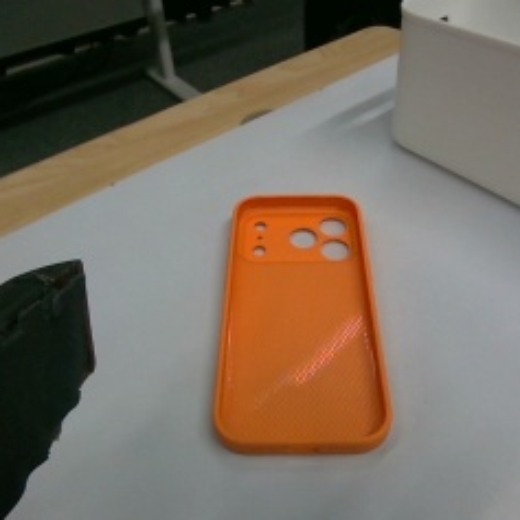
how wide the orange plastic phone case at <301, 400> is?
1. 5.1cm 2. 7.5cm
2

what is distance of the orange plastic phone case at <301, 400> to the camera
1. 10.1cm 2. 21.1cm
2

